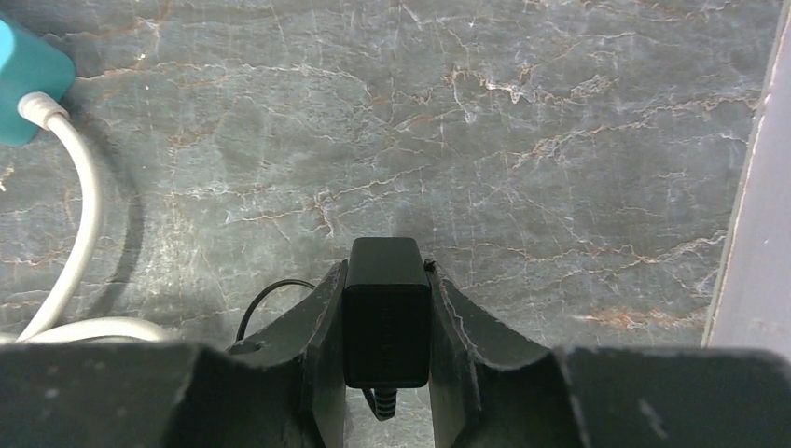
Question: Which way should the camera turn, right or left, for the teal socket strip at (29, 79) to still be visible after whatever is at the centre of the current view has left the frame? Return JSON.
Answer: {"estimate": "left"}

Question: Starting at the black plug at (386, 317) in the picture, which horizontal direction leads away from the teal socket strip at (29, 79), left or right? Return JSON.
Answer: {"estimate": "right"}

